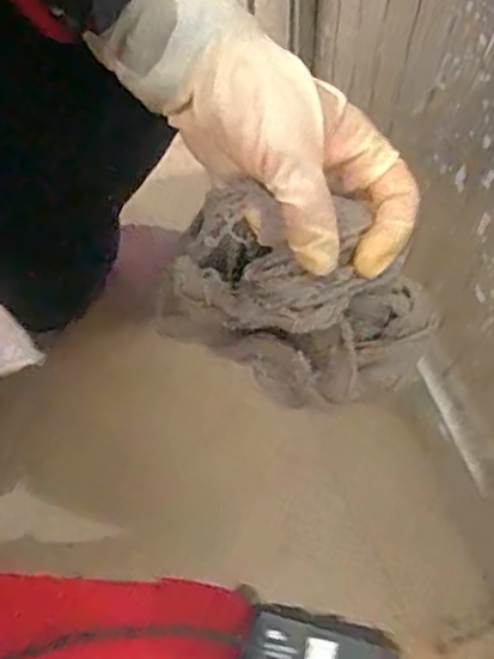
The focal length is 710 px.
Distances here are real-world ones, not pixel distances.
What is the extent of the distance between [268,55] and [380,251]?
96 mm

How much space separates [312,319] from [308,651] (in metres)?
0.146

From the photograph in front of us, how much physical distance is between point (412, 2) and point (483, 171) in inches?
3.93

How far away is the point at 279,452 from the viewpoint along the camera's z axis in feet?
2.307

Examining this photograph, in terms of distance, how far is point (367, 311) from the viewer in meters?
0.310

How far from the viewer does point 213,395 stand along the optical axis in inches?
28.22

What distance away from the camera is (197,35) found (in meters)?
0.294

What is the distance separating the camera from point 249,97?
28.8cm

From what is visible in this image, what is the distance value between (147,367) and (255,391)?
110 mm

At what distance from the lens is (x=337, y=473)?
0.690 metres

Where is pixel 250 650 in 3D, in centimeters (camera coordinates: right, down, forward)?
(0.3, 13.9, 31.8)

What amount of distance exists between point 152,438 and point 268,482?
12.1 centimetres

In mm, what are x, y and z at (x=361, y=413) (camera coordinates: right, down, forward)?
(114, 81, 692)

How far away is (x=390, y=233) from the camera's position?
0.984 ft

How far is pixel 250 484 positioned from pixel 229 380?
0.339ft

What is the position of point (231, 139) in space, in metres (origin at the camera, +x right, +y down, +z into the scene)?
(-0.006, -0.079, 0.292)

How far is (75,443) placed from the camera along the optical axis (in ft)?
2.274

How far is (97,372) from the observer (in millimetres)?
711
